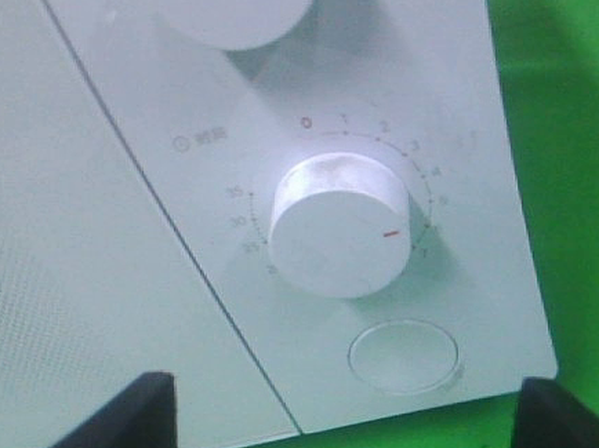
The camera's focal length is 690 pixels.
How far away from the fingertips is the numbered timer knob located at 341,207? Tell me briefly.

approx 60 mm

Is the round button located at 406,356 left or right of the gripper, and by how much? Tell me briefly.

Probably 20 mm to the right.

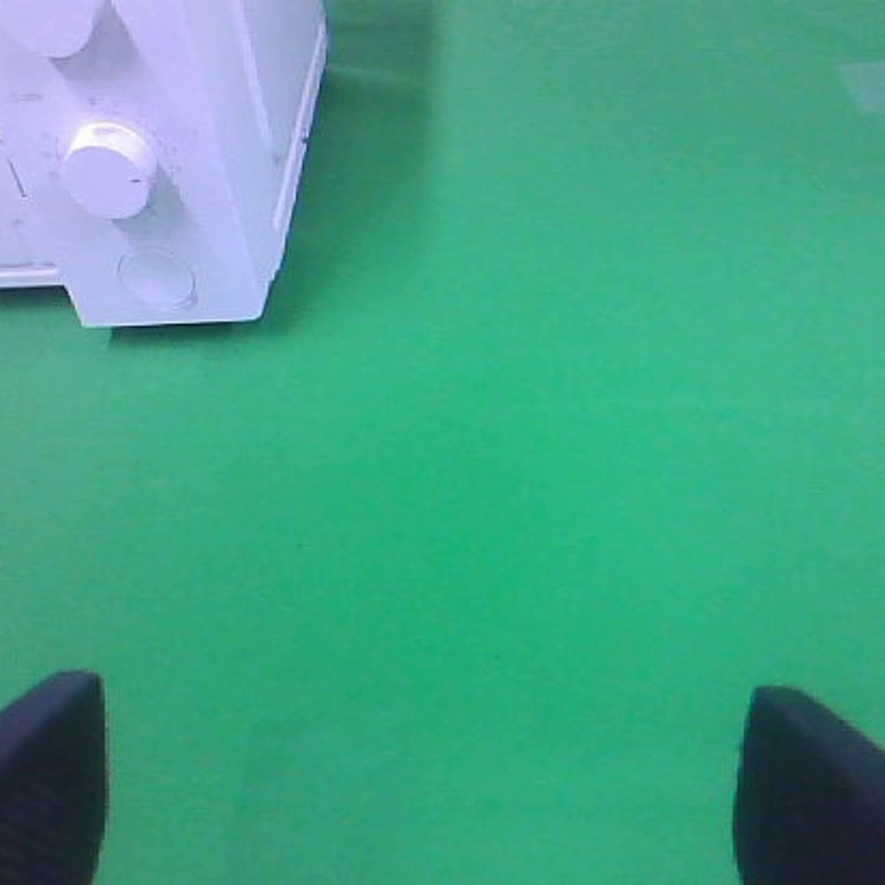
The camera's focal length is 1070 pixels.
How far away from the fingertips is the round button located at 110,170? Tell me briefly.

approx 381 mm

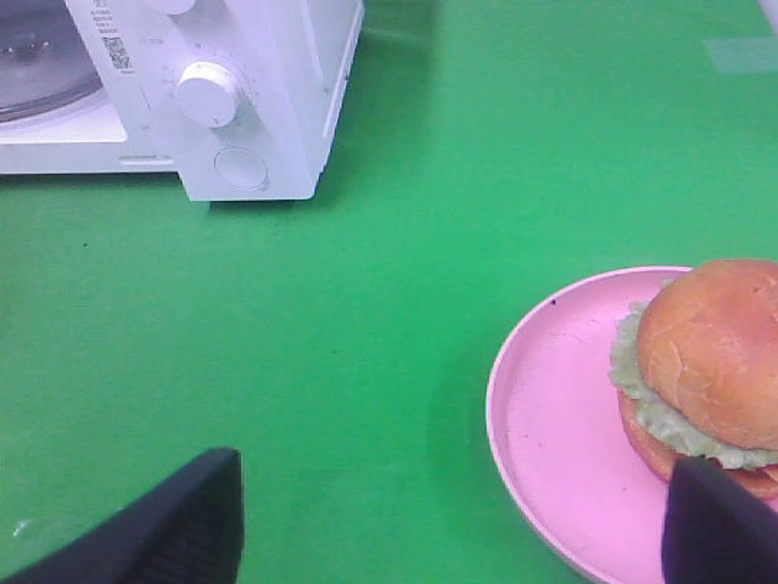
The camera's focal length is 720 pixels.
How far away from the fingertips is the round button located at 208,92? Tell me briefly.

approx 381 mm

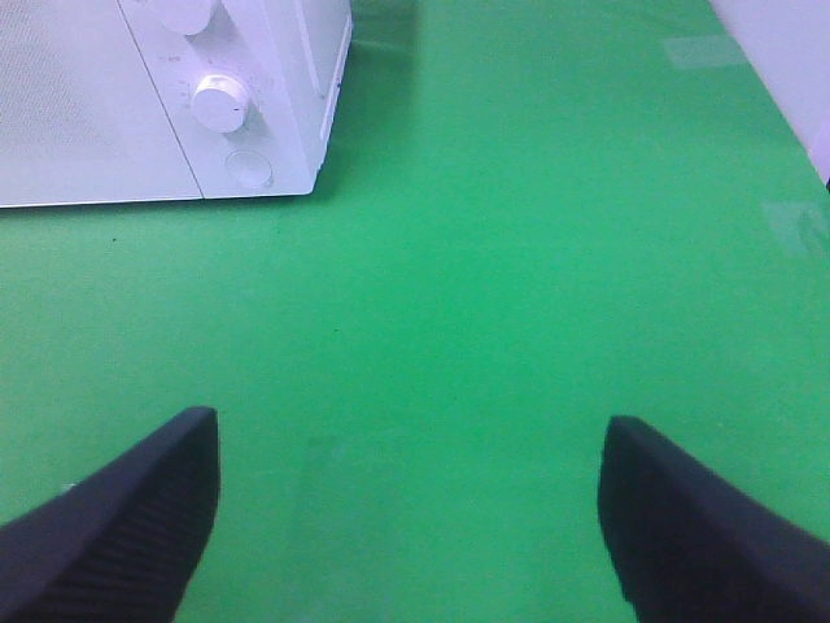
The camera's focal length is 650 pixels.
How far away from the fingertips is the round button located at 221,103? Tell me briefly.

approx 380 mm

